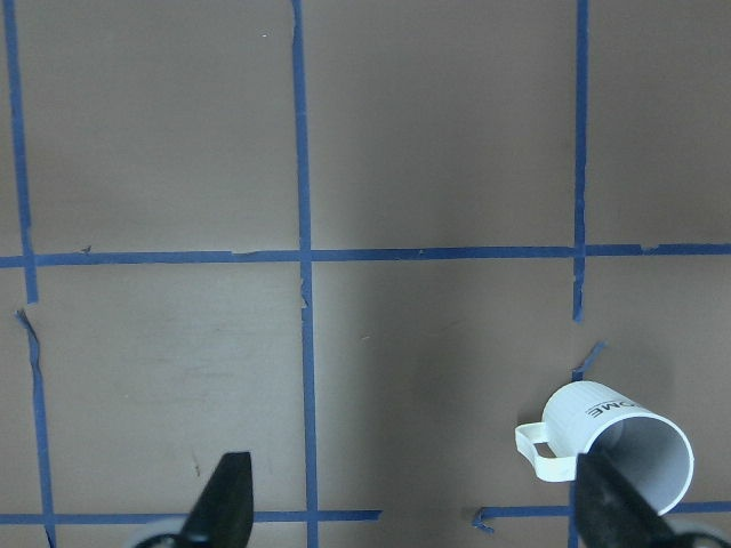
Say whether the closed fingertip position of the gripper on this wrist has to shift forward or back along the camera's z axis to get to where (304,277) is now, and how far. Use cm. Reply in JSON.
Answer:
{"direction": "forward", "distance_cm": 30.3}

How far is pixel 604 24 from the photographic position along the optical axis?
0.447 metres

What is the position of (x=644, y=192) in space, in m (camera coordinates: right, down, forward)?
(0.240, -0.073, 0.460)

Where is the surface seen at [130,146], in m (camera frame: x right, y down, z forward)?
(-0.202, -0.110, 0.451)

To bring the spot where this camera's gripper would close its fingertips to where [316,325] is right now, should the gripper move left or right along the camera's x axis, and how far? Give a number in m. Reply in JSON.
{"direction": "left", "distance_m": 0.058}

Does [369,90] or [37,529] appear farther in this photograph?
[37,529]

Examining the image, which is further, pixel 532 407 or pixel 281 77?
pixel 532 407

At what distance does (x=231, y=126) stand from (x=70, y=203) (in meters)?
0.154

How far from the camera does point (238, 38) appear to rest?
44.4cm

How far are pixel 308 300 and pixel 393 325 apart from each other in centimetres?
7.8

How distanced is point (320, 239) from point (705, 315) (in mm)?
348

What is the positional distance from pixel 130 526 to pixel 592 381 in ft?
1.429

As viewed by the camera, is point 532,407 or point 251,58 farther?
point 532,407

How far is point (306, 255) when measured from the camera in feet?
1.513

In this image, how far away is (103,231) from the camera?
45.7 centimetres

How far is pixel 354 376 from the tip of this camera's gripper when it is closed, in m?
0.313

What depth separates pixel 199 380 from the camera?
0.469 meters

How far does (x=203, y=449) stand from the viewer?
1.558 ft

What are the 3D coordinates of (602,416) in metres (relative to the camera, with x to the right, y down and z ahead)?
(0.173, 0.103, 0.391)

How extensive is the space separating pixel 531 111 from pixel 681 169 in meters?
0.141

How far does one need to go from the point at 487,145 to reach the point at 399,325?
174 mm

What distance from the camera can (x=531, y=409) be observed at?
18.74 inches

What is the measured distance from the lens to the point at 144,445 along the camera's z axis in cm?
47.4

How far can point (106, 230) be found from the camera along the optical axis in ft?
1.498

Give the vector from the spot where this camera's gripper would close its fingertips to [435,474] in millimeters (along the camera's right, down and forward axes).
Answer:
(48, 122, 320)
